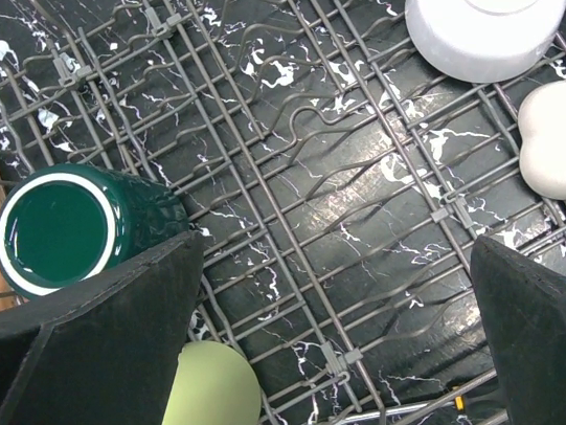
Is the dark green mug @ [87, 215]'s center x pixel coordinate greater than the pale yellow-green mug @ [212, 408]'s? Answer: no
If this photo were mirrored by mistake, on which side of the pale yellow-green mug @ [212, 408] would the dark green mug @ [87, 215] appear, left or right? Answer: right
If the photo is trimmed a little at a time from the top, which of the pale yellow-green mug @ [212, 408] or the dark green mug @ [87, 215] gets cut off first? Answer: the dark green mug
